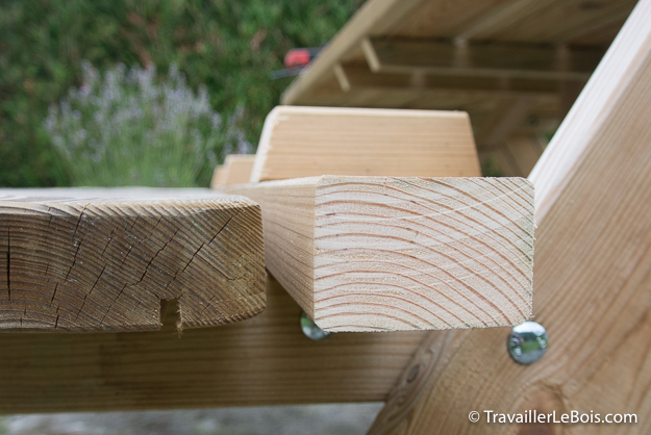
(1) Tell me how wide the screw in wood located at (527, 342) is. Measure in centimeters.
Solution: 2.0 centimeters.
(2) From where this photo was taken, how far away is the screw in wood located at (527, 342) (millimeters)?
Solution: 442 millimeters.
